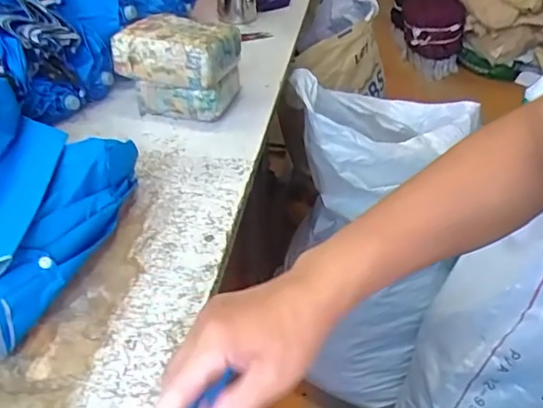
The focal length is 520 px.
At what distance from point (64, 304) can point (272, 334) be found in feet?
0.885

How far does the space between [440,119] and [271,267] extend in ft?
2.739

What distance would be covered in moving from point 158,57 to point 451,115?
76.5 centimetres

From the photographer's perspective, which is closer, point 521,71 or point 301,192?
point 301,192

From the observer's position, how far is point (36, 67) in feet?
2.488

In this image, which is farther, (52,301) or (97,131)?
(97,131)

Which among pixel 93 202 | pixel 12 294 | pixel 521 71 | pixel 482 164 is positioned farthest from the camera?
pixel 521 71

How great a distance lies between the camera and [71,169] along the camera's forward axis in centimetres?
54.6

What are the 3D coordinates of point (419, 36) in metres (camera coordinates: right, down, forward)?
(0.682, -0.773, 2.459)

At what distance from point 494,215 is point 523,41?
91.73 inches

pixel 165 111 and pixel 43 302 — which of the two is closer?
pixel 43 302

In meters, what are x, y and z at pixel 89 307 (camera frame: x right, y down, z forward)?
(-0.170, 0.096, 0.483)

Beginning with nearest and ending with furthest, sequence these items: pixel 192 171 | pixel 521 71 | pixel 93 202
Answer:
pixel 93 202 → pixel 192 171 → pixel 521 71

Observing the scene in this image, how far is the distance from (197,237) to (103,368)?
0.180 meters

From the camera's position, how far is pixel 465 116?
3.953 feet

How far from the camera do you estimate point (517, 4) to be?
2.239m

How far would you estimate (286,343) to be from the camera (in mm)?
305

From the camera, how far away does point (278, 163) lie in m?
1.994

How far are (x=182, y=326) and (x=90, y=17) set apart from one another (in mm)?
561

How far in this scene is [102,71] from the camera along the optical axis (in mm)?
809

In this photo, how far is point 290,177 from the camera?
178.2cm

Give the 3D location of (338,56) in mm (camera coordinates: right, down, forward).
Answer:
(178, -393, 1411)

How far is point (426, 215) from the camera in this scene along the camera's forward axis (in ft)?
1.155
